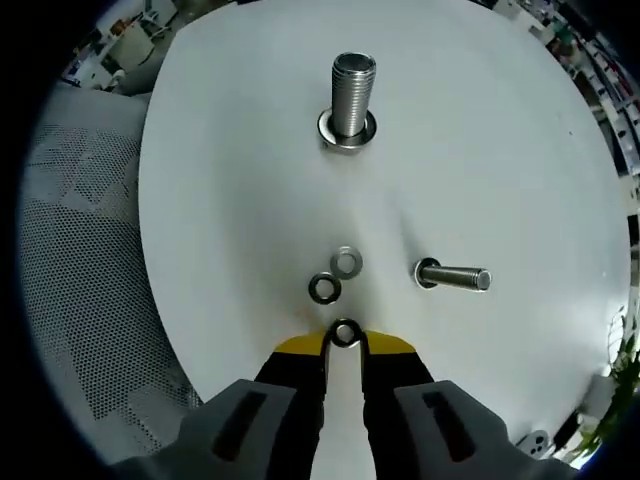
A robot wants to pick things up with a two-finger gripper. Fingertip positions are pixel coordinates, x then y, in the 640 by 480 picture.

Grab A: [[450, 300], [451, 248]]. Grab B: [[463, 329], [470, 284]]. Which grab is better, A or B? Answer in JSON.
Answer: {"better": "A", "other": "finger_hits_object"}

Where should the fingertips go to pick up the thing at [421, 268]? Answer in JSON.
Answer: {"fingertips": [[444, 299], [446, 249]]}

